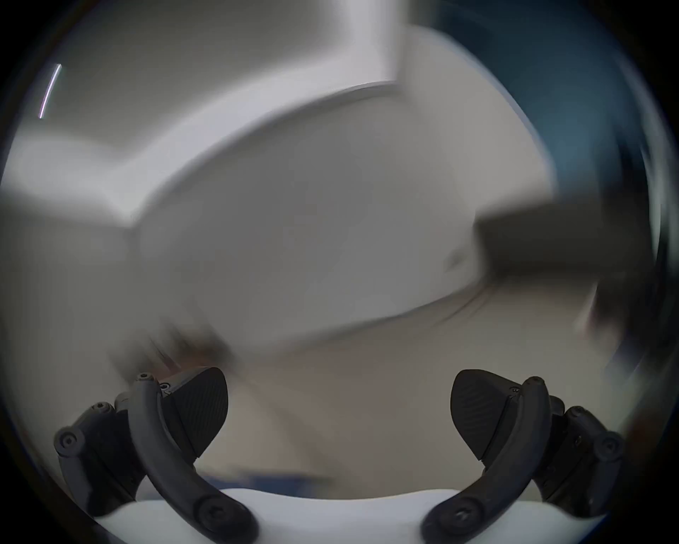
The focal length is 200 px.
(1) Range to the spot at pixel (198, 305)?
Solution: 0.569 metres
